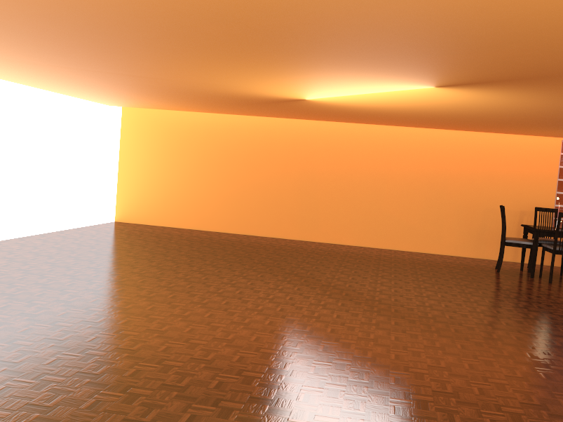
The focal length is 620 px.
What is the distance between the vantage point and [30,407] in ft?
8.33

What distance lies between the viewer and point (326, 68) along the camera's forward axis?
4.04 metres

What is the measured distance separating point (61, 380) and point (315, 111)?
4.96 metres

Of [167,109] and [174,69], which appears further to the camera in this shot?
[167,109]

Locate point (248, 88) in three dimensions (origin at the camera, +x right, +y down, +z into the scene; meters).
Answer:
(-0.29, -1.08, 5.51)

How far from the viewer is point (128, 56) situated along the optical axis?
425 cm

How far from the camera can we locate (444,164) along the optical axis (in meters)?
8.64

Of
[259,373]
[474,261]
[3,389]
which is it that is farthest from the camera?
[474,261]

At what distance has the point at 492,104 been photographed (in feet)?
16.9

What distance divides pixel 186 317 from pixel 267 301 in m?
0.88

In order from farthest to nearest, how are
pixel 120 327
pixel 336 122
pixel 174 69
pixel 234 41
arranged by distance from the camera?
pixel 336 122, pixel 174 69, pixel 120 327, pixel 234 41

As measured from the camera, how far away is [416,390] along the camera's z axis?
10.1 ft

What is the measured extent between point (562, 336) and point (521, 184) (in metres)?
4.40

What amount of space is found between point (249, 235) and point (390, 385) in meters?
6.16

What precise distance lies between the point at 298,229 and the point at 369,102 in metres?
3.54

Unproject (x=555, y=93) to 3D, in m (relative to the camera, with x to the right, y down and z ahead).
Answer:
(1.90, -0.82, 4.29)

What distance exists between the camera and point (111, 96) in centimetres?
743

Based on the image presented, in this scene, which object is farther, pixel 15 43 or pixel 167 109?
pixel 167 109

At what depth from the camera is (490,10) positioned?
2.36 m

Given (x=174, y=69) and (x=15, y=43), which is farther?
(x=174, y=69)

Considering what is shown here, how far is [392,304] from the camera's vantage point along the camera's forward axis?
5.10 metres

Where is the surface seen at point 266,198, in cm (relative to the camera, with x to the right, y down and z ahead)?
(-22, -18, 911)

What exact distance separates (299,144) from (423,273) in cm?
295
